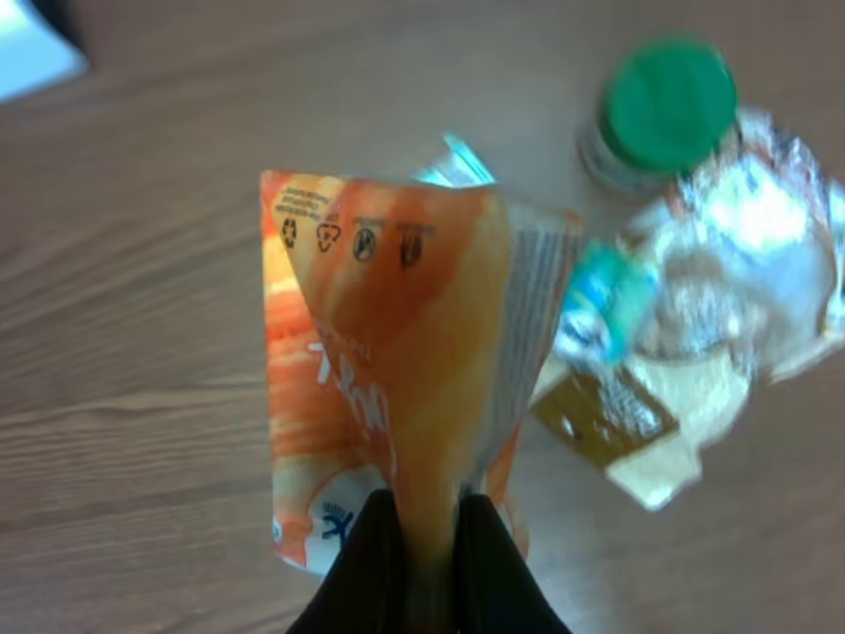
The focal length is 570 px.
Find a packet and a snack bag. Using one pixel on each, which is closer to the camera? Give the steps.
Packet: pixel (782, 272), depth ≈ 33.8 cm
Snack bag: pixel (419, 270), depth ≈ 7.1 cm
Compare the depths: 7.1 < 33.8
Closer: snack bag
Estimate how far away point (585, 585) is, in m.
0.386
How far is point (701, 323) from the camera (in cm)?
34.2
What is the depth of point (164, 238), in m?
0.390
